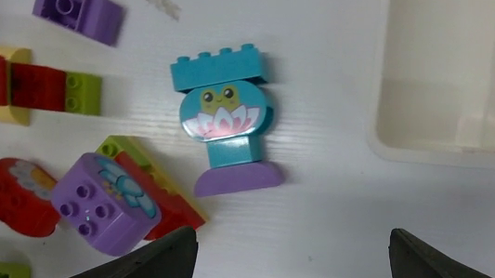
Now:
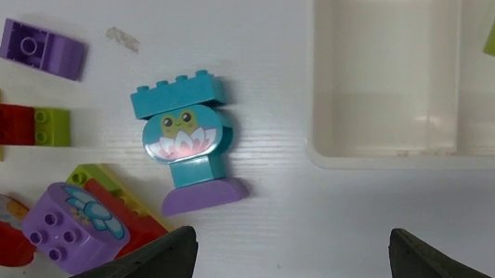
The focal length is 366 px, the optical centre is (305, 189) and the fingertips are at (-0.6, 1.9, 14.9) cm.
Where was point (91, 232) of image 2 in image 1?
[123, 208]
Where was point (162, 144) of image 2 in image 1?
[201, 120]
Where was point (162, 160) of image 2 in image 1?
[199, 137]
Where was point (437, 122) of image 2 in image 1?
out of view
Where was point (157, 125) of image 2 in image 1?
[196, 100]
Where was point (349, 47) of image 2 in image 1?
[409, 32]
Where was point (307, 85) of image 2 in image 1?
[377, 66]
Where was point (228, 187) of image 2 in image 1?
[267, 171]
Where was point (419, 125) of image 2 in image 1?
[475, 121]
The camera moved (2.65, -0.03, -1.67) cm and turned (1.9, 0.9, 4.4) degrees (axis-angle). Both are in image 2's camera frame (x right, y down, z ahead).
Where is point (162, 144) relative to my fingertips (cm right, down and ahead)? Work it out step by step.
In image 1: (201, 120)
Lens distortion: small
Without the rotation = (201, 120) rotated by (-1.9, -0.9, -4.4) degrees = (191, 141)
Disparity in x = 191 - 162 = 29 px
Pixels from centre = 191 - 305 = -114 px
Depth = (focal length * move right - pixels from centre * move ahead) / disparity = (366 * 2.65 - (-114) * (-1.67)) / 29 = (969.9 - 190.38) / 29 = 779.52 / 29 = 26.9 cm
Right of the camera = (x - centre x) * depth / focal length = (162 - 305) * 26.9 / 366 = -10.5 cm
Down from the camera = (y - centre y) * depth / focal length = (144 - 189) * 26.9 / 366 = -3.3 cm
Offset = (right, down, depth) - fingertips = (-10.5, -3.3, 26.9) - (-0.6, 1.9, 14.9) = (-9.9, -5.2, 12.0) cm
Between the fingers? no
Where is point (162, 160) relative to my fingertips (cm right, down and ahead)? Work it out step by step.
In image 1: (199, 137)
Lens distortion: small
Without the rotation = (199, 137) rotated by (-1.9, -0.9, -4.4) degrees = (190, 158)
Disparity in x = 190 - 162 = 28 px
Pixels from centre = 190 - 305 = -115 px
Depth = (focal length * move right - pixels from centre * move ahead) / disparity = (366 * 2.65 - (-115) * (-1.67)) / 28 = (969.9 - 192.05) / 28 = 777.85 / 28 = 27.8 cm
Right of the camera = (x - centre x) * depth / focal length = (162 - 305) * 27.8 / 366 = -10.9 cm
Down from the camera = (y - centre y) * depth / focal length = (160 - 189) * 27.8 / 366 = -2.2 cm
Offset = (right, down, depth) - fingertips = (-10.9, -2.2, 27.8) - (-0.6, 1.9, 14.9) = (-10.3, -4.1, 12.9) cm
Between the fingers? no
